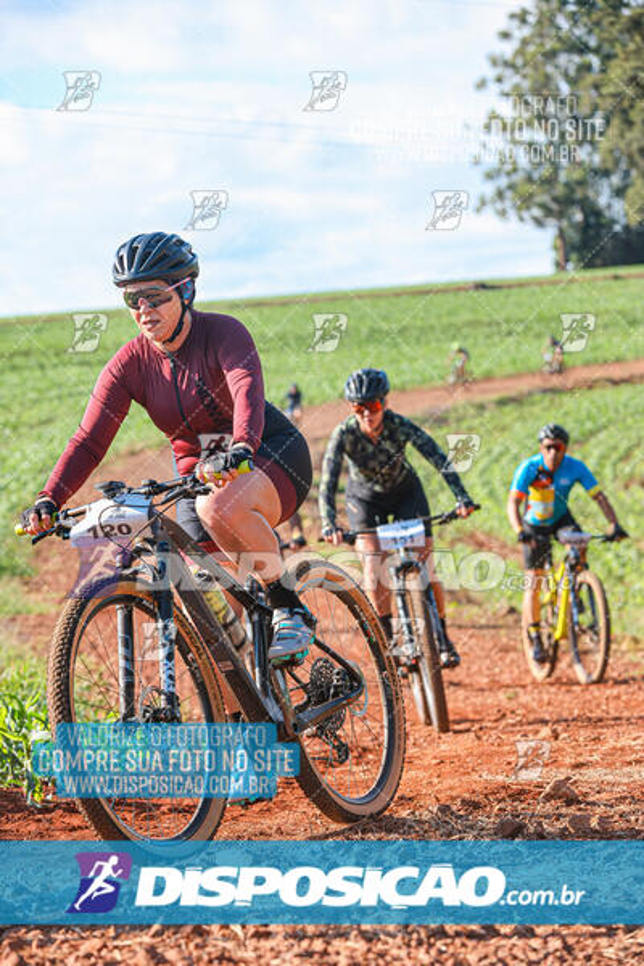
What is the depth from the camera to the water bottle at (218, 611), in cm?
770.3
